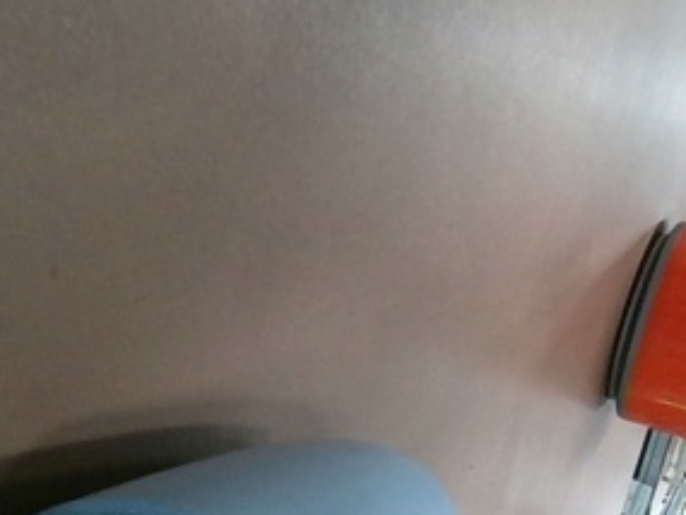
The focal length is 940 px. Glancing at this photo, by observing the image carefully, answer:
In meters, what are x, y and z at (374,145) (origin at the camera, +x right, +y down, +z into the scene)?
(0.009, -0.029, 0.252)

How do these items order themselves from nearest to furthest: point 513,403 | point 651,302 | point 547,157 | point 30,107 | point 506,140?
point 30,107, point 506,140, point 547,157, point 513,403, point 651,302

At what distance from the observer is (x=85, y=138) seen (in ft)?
0.512

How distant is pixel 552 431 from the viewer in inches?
23.52

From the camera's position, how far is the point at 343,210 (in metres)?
0.246

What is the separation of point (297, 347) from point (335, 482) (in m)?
0.071

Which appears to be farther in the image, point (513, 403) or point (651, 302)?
point (651, 302)

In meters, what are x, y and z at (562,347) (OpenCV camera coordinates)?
(0.132, 0.054, 0.554)

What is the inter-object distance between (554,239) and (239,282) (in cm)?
28.3

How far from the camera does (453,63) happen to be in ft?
0.939

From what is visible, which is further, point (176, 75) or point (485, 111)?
point (485, 111)

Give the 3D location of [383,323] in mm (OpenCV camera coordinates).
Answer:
(13, 21, 290)

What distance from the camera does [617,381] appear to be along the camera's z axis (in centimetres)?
74.9

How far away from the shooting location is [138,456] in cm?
19.1

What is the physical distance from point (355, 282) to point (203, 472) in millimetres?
111

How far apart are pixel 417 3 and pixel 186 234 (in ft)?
0.340

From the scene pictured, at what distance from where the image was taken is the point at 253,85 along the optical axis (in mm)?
195

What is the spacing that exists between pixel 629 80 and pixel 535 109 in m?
0.164

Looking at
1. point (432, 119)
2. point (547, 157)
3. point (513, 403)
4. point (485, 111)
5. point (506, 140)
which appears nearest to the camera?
point (432, 119)

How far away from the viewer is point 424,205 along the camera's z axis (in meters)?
0.296

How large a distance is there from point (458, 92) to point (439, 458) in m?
0.161

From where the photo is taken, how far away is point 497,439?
0.471 metres

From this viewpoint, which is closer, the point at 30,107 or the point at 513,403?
the point at 30,107
